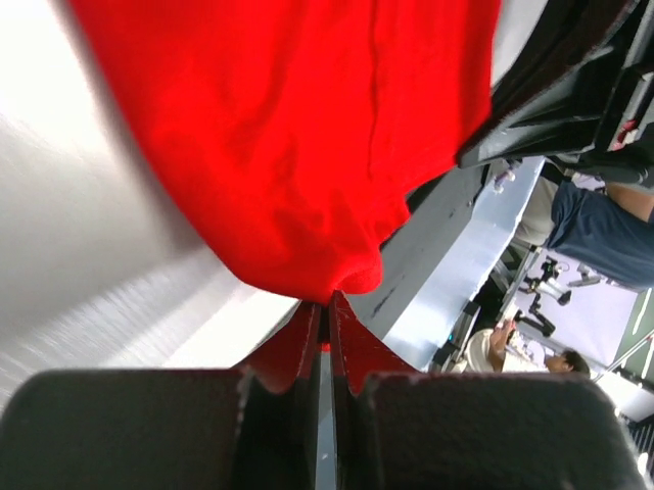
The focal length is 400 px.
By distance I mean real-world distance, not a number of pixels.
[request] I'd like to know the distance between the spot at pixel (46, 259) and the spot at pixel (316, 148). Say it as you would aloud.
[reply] Ninety-three millimetres.
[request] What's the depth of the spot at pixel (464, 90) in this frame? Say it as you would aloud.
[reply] Two hundred thirteen millimetres.
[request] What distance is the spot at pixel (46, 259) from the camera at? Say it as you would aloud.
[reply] Ninety-four millimetres.
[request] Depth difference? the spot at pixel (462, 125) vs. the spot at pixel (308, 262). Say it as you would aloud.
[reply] Eighty-three millimetres.
